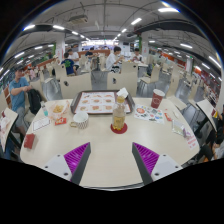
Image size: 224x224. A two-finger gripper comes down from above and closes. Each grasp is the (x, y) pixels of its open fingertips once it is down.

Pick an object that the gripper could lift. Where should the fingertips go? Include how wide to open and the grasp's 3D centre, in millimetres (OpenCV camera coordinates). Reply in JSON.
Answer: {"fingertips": [[73, 123], [89, 118]], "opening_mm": 90, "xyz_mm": [-165, 50, 446]}

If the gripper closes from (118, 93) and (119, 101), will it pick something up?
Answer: No

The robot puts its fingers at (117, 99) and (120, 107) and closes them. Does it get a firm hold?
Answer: Yes

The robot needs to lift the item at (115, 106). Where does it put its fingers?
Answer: [[112, 104], [128, 103]]

